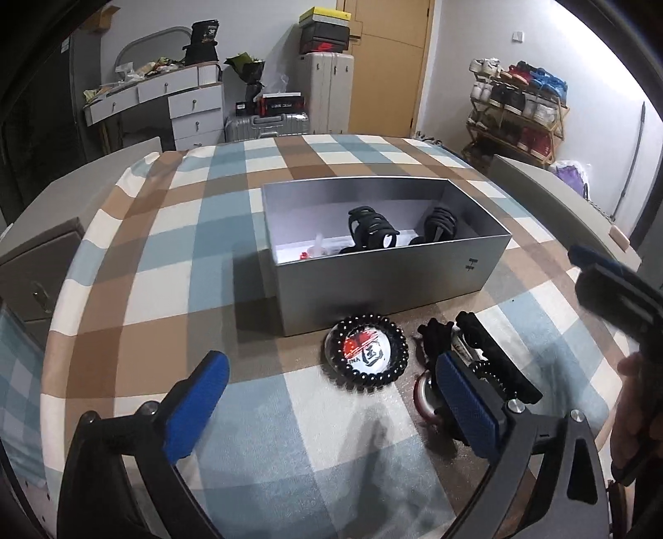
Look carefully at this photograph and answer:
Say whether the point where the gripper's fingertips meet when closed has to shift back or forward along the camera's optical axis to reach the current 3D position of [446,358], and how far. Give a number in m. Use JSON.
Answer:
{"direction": "back", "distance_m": 0.033}

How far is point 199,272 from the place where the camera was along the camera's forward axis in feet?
0.66

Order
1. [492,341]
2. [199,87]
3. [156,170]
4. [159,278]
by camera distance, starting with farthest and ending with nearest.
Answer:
[199,87], [156,170], [159,278], [492,341]

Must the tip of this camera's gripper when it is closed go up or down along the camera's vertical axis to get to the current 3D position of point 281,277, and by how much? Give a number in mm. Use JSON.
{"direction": "up", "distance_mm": 38}

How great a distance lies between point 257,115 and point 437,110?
1.69 m

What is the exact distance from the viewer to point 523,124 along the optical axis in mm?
978

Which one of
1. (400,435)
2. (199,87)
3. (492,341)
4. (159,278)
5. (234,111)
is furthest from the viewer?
(234,111)

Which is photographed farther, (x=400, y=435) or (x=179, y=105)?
(x=179, y=105)

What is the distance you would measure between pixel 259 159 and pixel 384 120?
2176 mm

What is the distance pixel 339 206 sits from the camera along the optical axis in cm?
21.6

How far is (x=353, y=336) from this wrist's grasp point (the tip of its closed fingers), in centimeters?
3.5

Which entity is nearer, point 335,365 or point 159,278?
point 335,365

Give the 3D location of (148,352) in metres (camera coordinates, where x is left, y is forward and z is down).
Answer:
(0.132, 0.144, 0.049)

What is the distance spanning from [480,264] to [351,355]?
12.2 centimetres

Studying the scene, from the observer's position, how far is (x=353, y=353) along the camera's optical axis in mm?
155

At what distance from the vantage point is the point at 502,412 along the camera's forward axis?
0.06 metres

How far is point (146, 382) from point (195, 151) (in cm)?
46.5

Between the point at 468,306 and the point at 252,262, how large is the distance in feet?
0.62

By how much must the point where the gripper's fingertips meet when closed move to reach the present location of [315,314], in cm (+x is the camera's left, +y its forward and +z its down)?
(1.0, 2.7, -1.6)

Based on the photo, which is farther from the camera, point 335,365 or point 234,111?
point 234,111

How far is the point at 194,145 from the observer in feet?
4.21

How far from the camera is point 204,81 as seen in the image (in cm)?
101.0

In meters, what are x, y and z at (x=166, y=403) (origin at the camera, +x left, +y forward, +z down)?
(0.054, 0.064, 0.039)

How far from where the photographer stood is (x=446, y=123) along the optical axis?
1792mm

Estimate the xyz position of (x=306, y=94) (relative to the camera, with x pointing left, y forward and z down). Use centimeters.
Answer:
(16.8, 131.9, -122.3)

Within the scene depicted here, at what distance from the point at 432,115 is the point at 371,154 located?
7.180 feet

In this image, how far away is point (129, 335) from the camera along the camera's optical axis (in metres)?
0.15
